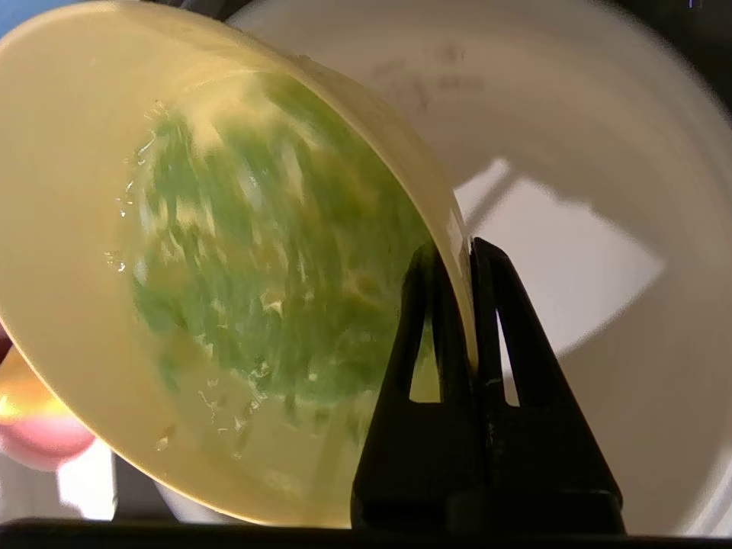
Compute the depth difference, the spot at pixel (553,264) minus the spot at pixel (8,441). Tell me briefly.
About -10.3 inches.

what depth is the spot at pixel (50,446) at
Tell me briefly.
I'd say 19.9 inches.

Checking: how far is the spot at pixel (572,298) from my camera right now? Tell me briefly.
That's 10.2 inches.

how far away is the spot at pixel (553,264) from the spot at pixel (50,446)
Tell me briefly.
That's roughly 19.9 inches.

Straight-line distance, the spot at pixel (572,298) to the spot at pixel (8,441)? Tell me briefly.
Somewhere around 21.6 inches.

